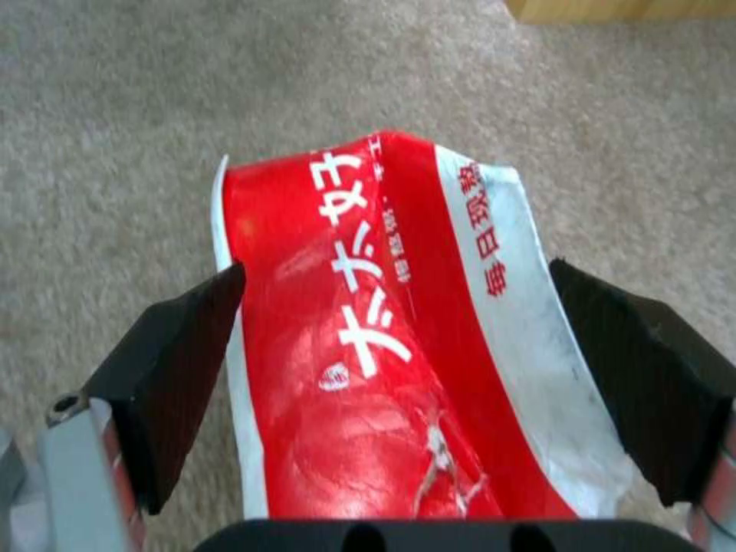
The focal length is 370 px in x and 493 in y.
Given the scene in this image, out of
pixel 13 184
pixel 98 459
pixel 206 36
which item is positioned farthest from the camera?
pixel 206 36

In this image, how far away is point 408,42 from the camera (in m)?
0.253

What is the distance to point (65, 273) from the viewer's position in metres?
0.146

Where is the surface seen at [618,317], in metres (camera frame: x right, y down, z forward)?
(0.063, 0.009, 0.095)

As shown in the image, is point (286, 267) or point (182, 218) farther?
point (182, 218)

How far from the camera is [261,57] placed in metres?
0.216

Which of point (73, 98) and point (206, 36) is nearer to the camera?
point (73, 98)

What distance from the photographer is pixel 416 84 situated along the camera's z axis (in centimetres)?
23.8

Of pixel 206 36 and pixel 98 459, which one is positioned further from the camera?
pixel 206 36

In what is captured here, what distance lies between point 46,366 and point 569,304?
0.584 ft

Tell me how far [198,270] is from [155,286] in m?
0.017

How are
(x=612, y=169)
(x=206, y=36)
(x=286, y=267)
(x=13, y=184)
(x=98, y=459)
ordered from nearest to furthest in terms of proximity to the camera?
(x=98, y=459) < (x=286, y=267) < (x=13, y=184) < (x=206, y=36) < (x=612, y=169)

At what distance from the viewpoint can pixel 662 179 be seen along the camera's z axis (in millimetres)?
256

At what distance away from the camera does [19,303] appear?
0.138 meters

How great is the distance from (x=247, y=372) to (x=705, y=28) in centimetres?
48.5

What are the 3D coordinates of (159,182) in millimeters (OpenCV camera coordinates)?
(-98, -31, 170)

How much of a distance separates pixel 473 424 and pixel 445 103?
16.5cm

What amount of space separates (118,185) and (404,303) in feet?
0.441

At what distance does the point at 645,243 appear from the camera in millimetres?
227

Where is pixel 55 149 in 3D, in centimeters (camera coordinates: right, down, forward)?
(-14.2, -4.1, 16.5)

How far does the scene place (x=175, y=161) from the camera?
0.579 feet

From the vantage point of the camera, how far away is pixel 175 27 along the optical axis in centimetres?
21.0

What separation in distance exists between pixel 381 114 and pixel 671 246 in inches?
7.49
